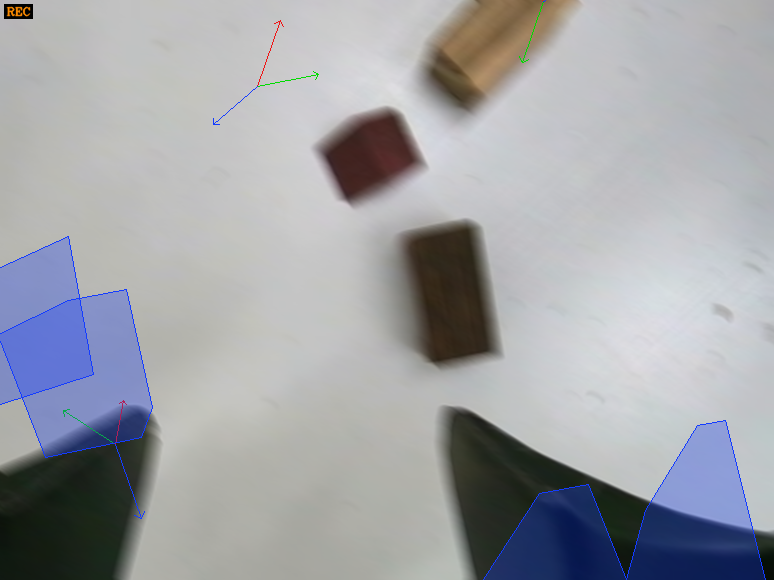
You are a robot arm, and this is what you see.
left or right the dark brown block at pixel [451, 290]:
right
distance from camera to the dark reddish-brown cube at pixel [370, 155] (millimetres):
255
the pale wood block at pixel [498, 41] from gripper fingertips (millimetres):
187
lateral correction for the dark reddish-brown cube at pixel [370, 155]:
right
